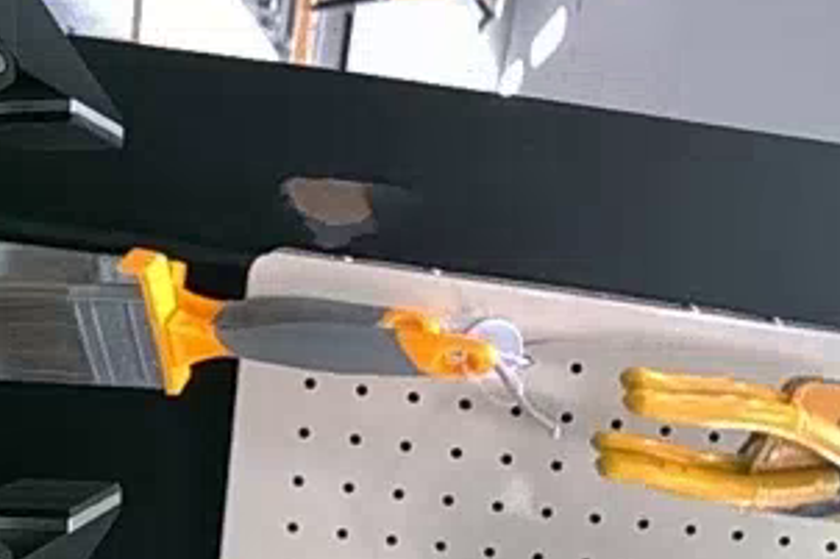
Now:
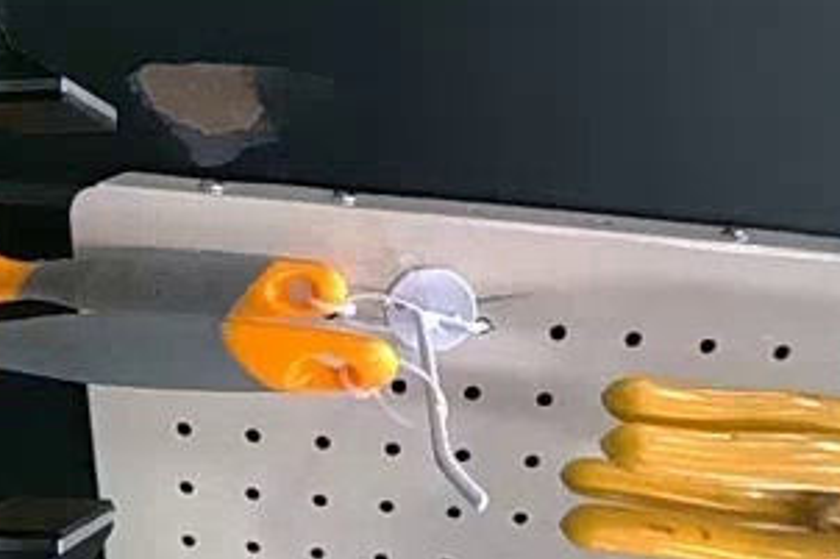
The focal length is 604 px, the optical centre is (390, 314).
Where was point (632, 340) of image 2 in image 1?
hidden
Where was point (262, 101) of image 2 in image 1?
[370, 207]
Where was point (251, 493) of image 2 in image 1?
[348, 487]
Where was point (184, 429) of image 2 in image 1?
[304, 433]
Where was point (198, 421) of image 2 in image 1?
[316, 427]
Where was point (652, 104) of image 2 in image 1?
[632, 222]
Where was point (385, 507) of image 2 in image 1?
[447, 501]
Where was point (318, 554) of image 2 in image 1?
[392, 541]
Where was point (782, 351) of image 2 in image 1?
hidden
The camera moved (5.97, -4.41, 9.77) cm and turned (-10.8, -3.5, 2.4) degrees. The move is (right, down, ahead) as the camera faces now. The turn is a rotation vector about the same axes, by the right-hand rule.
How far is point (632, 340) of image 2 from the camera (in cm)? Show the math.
Same point in image 1: hidden, so can't triangulate
Depth ≈ 23.3 cm
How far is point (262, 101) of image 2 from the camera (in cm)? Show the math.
Same point in image 1: (370, 207)
Lens distortion: small
With the camera's turn undone = (370, 207) rotated by (10.8, 3.5, -2.4) degrees = (400, 84)
Parallax in x = 400 − 262 = 138 px
Pixels from centre = 400 − 390 = 10 px
Depth = (focal length × move right − pixels from centre × move ahead) / parallax = (604 × 5.97 − 10 × 9.77) / 138 = (3605.88 − 97.7) / 138 = 3508.18 / 138 = 25.4 cm
